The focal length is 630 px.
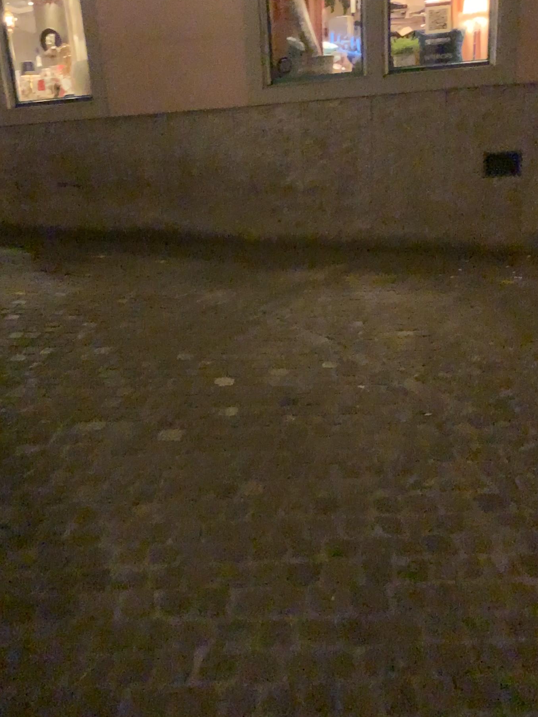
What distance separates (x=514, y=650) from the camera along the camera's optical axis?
159 centimetres

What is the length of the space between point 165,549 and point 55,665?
474 millimetres

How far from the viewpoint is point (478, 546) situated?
194cm

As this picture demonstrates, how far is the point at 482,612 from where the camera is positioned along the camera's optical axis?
1.70m

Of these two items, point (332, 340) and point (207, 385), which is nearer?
point (207, 385)

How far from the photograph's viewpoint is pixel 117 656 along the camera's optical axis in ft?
5.20

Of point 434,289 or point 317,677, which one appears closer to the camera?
point 317,677

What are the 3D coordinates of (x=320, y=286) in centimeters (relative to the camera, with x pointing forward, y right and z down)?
(464, 38, -53)

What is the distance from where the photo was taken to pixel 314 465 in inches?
93.8

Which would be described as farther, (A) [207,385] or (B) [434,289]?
(B) [434,289]

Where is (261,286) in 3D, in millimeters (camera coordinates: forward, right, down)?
(4657, -58, -530)

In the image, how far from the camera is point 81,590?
1.80 metres

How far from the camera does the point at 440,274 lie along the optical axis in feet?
15.8

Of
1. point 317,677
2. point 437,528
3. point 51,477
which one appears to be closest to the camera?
point 317,677

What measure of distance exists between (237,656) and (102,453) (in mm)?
1127

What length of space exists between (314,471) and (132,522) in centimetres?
68

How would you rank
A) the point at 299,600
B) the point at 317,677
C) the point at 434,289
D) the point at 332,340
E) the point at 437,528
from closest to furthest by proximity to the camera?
the point at 317,677 < the point at 299,600 < the point at 437,528 < the point at 332,340 < the point at 434,289

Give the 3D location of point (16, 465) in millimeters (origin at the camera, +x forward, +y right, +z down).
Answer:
(2417, -963, 408)

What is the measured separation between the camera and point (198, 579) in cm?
183

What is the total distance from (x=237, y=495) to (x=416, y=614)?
0.74 m

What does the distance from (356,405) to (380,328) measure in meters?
1.06

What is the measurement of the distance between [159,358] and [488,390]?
5.46 ft

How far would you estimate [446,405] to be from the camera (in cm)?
283
